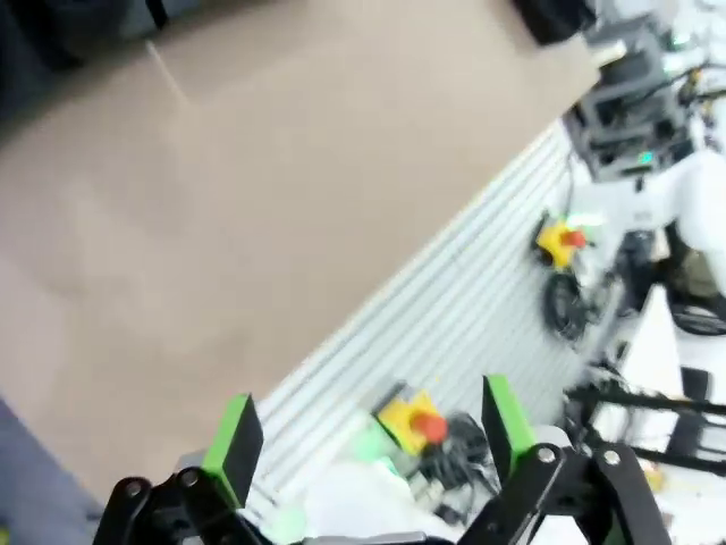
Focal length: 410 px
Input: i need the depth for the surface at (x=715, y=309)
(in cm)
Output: roughly 199.8cm
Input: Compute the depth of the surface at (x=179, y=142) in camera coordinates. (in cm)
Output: roughly 34.4cm
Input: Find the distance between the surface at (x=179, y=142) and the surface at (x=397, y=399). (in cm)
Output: roughly 45.7cm
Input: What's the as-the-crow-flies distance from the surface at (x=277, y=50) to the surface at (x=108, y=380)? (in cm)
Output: roughly 37.1cm
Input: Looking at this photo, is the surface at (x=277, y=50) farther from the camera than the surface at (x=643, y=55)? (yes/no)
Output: no
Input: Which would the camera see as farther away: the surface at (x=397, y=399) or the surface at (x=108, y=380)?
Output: the surface at (x=397, y=399)
